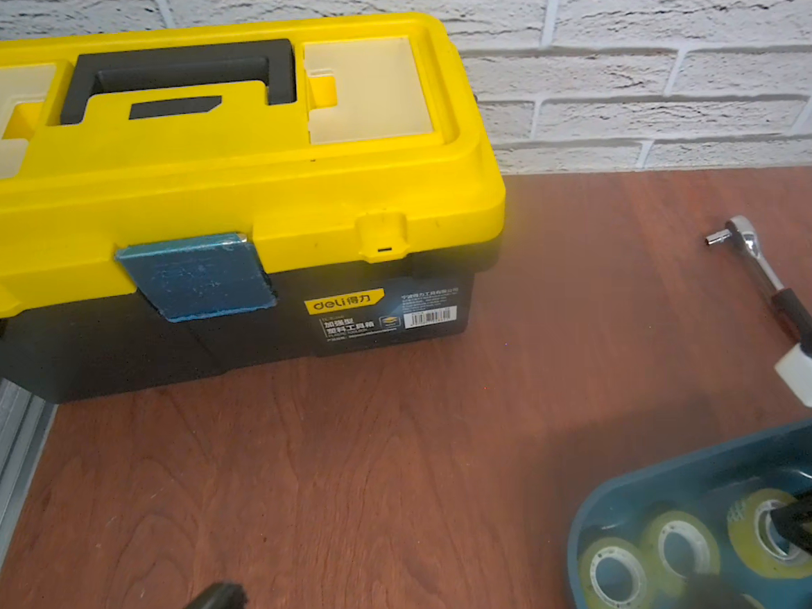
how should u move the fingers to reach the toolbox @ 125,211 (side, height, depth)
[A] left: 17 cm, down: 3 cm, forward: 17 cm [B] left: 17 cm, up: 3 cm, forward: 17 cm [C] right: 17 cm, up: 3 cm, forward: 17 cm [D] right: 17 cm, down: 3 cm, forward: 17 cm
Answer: B
